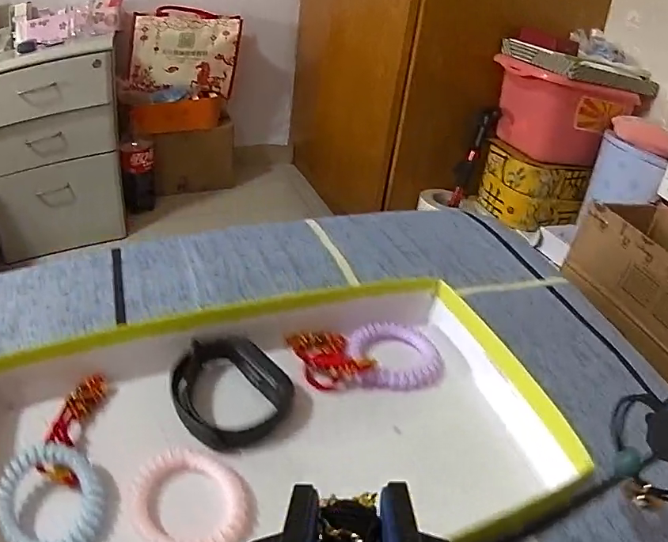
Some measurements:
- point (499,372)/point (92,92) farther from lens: point (92,92)
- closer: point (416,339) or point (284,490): point (284,490)
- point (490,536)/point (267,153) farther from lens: point (267,153)
